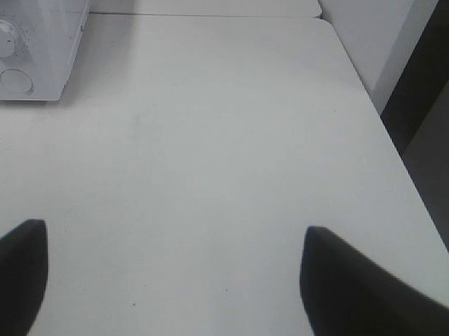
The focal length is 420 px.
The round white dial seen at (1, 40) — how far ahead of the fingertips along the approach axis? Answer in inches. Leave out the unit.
14.0
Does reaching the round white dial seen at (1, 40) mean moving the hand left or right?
left
